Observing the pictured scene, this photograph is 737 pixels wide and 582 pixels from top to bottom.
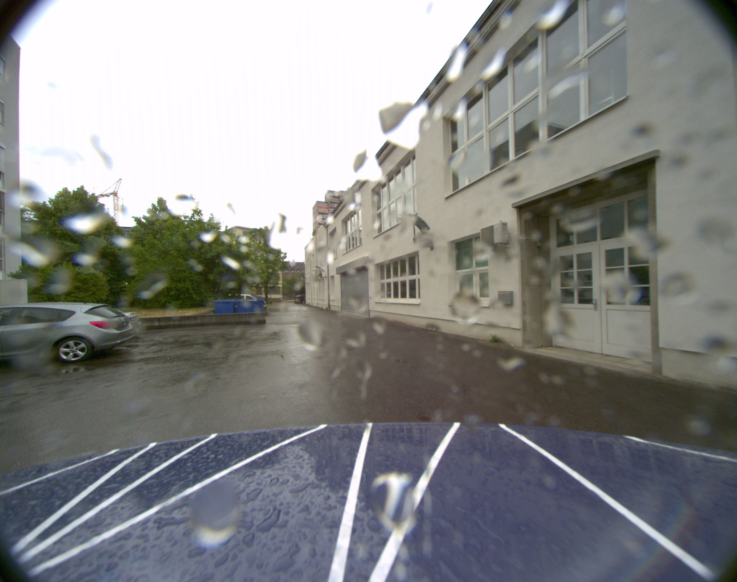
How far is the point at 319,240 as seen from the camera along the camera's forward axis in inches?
1166

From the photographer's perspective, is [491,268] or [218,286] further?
[218,286]

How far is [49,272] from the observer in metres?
15.9

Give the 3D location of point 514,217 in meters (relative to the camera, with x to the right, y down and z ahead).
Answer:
(3.51, -1.86, 6.29)

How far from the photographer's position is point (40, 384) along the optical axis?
5232mm

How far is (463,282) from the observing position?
8908mm

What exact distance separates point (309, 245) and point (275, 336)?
28445 millimetres

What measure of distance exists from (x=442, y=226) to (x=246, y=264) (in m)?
18.5

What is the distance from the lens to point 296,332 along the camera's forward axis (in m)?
11.2

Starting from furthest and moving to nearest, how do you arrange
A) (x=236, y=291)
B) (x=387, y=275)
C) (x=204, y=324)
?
(x=236, y=291) → (x=387, y=275) → (x=204, y=324)

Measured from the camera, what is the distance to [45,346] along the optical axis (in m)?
6.12

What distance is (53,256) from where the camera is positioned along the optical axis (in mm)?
24935

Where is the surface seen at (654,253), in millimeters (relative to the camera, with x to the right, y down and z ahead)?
(4471, -631, 4065)

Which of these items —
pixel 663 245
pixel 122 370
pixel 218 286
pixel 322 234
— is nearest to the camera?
pixel 663 245

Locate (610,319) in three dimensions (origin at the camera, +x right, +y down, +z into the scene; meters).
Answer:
(4.90, 0.52, 5.27)

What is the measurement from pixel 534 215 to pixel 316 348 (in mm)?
6802

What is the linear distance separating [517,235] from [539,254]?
68 cm

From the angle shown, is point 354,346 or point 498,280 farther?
point 354,346

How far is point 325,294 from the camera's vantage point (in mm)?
28404

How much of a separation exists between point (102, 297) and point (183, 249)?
20.9 ft

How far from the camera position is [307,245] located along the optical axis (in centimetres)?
3813

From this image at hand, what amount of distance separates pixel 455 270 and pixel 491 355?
130 inches

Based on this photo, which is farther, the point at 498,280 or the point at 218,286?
the point at 218,286
